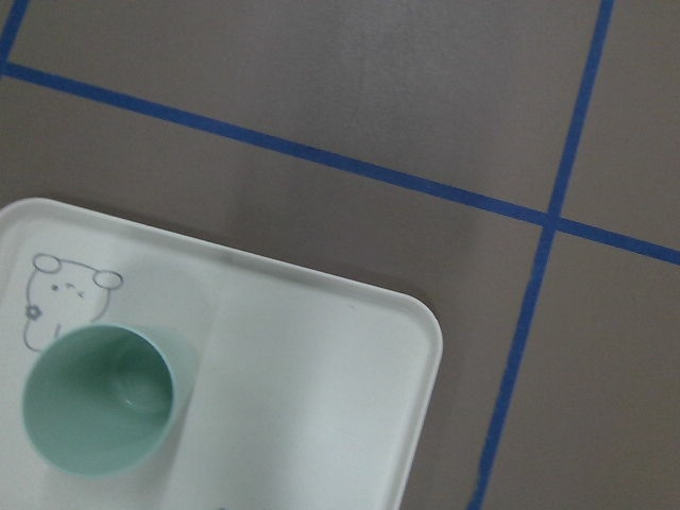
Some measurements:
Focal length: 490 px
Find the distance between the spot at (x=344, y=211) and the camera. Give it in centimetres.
34.1 centimeters

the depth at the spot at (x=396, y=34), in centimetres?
35.2 centimeters

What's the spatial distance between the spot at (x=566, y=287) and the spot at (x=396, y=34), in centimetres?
21.8 centimeters

